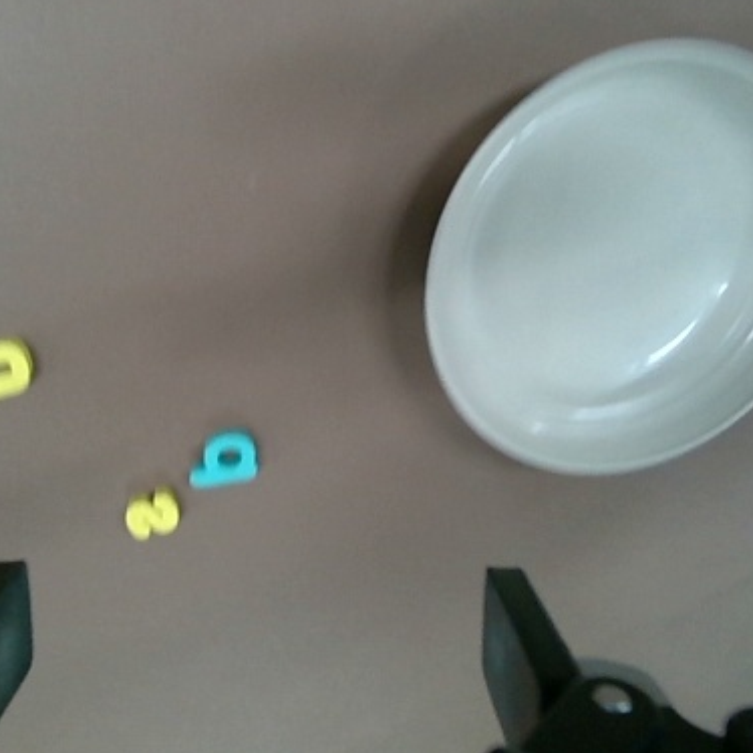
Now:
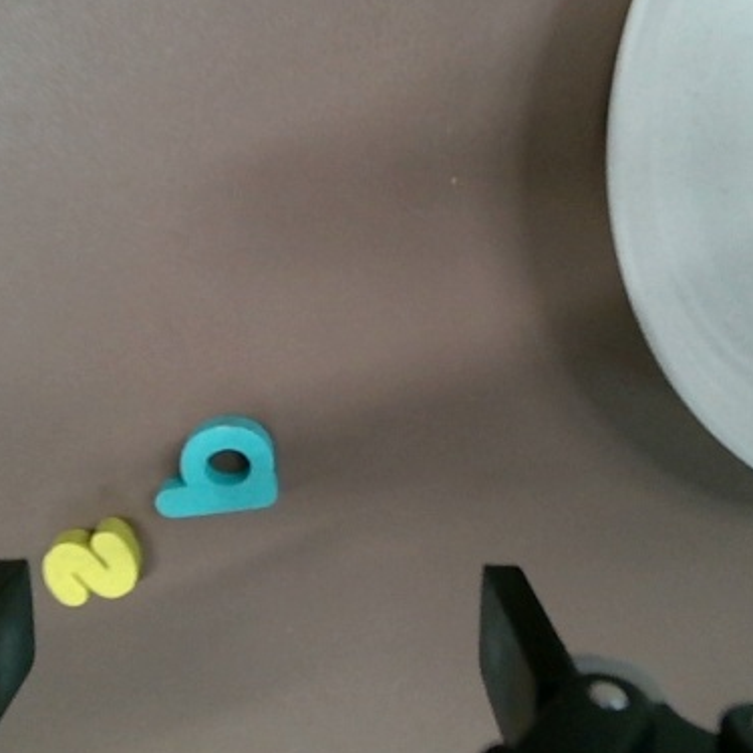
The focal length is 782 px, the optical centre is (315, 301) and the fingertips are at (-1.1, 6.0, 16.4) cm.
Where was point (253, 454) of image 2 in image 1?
[243, 451]
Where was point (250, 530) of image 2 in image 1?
[242, 492]
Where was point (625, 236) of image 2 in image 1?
[430, 335]
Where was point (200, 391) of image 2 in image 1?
[212, 416]
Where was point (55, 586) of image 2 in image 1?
[132, 526]
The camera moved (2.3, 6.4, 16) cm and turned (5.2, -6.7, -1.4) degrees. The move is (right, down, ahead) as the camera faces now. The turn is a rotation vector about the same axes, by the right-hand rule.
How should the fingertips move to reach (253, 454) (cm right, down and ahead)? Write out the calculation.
In image 1: (243, 451)
Lens distortion: small
With the camera's turn undone = (243, 451) rotated by (-5.2, 6.7, 1.4) degrees = (330, 525)
Parallax in x = 330 - 253 = 77 px
Pixels from centre = 330 - 315 = 15 px
Depth = (focal length * move right - pixels from centre * move ahead) / parallax = (782 * 2.3 - 15 * 16) / 77 = (1798.6 - 240) / 77 = 1558.6 / 77 = 20.2 cm
Right of the camera = (x - centre x) * depth / focal length = (253 - 315) * 20.2 / 782 = -1.6 cm
Down from the camera = (y - centre y) * depth / focal length = (454 - 301) * 20.2 / 782 = 4.0 cm
From the fingertips = (right, down, depth) - fingertips = (-1.6, 4.0, 20.2) - (-1.1, 6.0, 16.4) = (-0.5, -2.0, 3.8) cm
Between the fingers? no
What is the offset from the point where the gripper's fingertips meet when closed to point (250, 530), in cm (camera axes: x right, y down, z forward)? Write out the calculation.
In image 1: (242, 492)
Lens distortion: small
With the camera's turn undone = (242, 492) rotated by (-5.2, 6.7, 1.4) degrees = (327, 567)
Parallax in x = 327 - 250 = 77 px
Pixels from centre = 327 - 315 = 12 px
Depth = (focal length * move right - pixels from centre * move ahead) / parallax = (782 * 2.3 - 12 * 16) / 77 = (1798.6 - 192) / 77 = 1606.6 / 77 = 20.9 cm
Right of the camera = (x - centre x) * depth / focal length = (250 - 315) * 20.9 / 782 = -1.7 cm
Down from the camera = (y - centre y) * depth / focal length = (530 - 301) * 20.9 / 782 = 6.1 cm
From the fingertips = (right, down, depth) - fingertips = (-1.7, 6.1, 20.9) - (-1.1, 6.0, 16.4) = (-0.6, 0.1, 4.5) cm
Between the fingers? no
